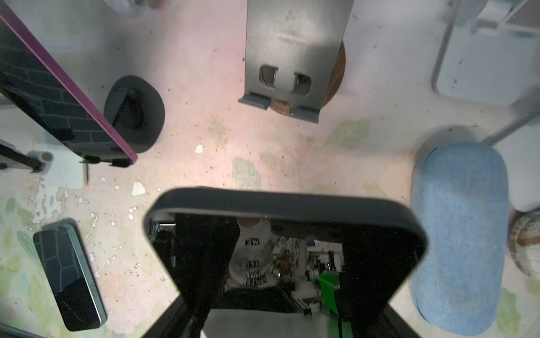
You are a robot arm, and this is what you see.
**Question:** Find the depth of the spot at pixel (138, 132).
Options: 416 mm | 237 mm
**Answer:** 237 mm

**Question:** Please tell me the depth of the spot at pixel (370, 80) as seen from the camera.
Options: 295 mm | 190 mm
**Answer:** 190 mm

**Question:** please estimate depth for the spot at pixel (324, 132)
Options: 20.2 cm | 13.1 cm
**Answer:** 20.2 cm

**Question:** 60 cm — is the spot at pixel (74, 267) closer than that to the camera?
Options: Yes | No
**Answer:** Yes

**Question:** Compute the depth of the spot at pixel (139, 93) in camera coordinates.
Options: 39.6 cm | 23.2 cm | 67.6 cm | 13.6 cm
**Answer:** 23.2 cm

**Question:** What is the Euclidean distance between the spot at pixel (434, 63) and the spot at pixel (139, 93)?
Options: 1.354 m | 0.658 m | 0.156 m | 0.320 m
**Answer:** 0.320 m

